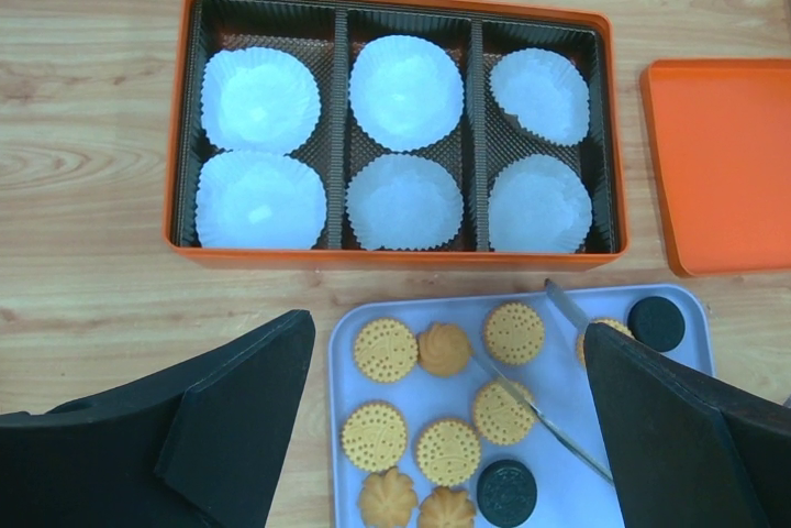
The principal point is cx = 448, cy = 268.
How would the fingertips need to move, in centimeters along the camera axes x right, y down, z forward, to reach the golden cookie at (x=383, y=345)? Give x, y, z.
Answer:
(-4.7, 3.8, 20.1)
